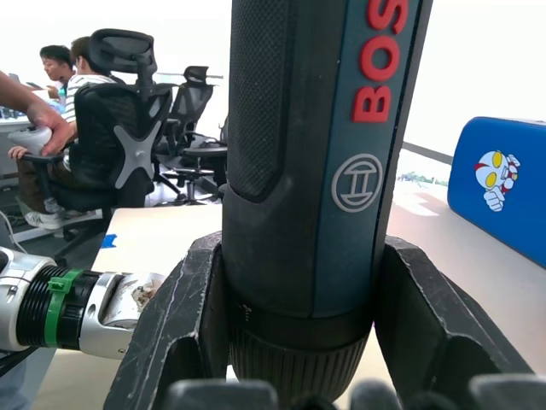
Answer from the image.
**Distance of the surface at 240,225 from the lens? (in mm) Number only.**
66

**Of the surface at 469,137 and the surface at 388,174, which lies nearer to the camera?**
surface at 388,174

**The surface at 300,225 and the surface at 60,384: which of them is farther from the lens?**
surface at 60,384

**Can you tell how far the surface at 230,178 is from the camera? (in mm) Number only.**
67

